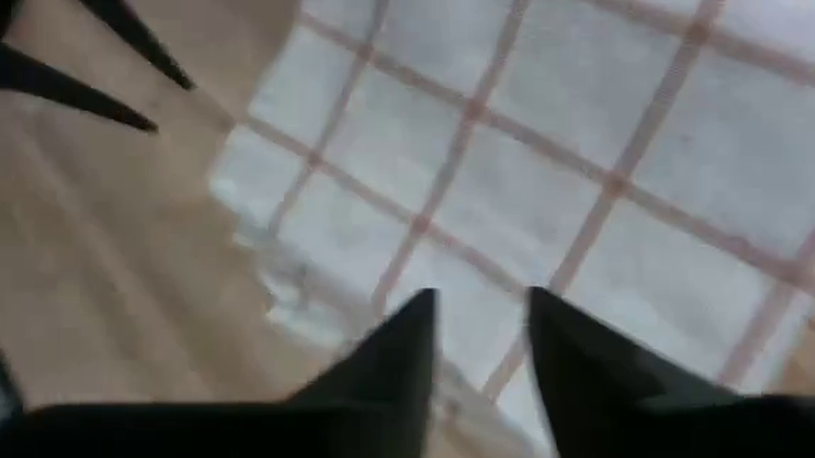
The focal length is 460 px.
Prompt: Left or right: which way must the jaws travel to line up with the cloth at pixel <605, 136>?
Response: right

Prompt: If we only count the gripper's forward direction, how far is the cloth at pixel <605, 136> from the fingertips in millimetres? Number only.
Response: 103

Prompt: As viewed from the wrist camera, by how much is the cloth at pixel <605, 136> above or below the gripper's line in millimetres?
Response: 25 up

